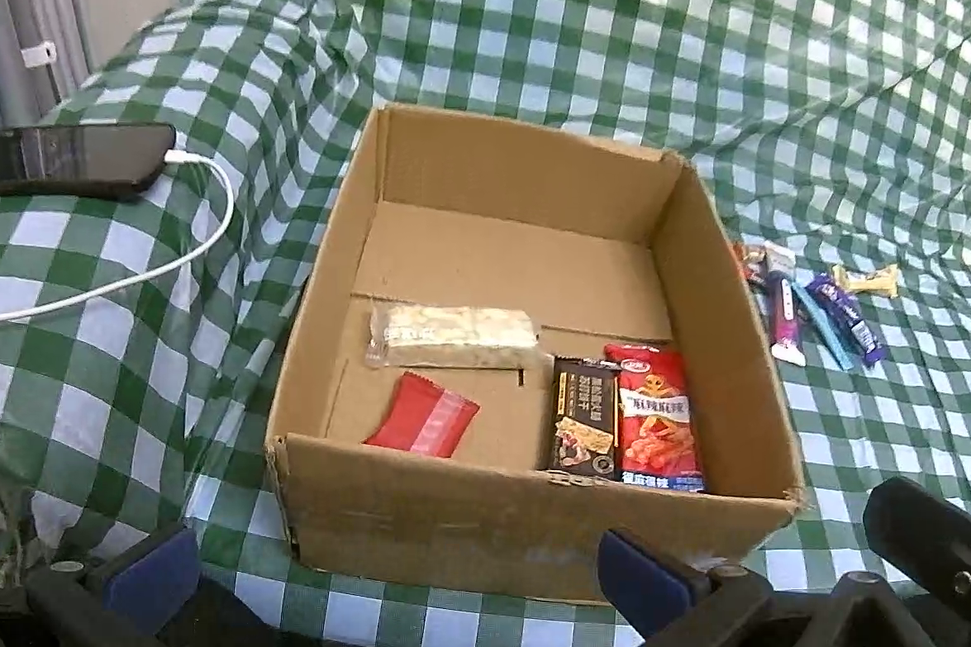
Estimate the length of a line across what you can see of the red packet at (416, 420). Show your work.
Physical size ≈ 4.7 cm
Endpoints: (390, 406), (457, 443)
Apparent size = √((457 - 390)² + (443 - 406)²) = 77 px
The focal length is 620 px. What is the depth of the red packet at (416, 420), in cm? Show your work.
Distance from the camera = focal length · physical size / apparent size = 620 · 4.7 / 77 = 37.8 cm
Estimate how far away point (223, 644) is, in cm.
33.1
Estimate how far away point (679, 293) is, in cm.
45.6
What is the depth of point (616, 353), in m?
0.436
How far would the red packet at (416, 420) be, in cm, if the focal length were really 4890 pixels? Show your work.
Distance from the camera = focal length · physical size / apparent size = 4890 · 4.7 / 77 = 298.5 cm
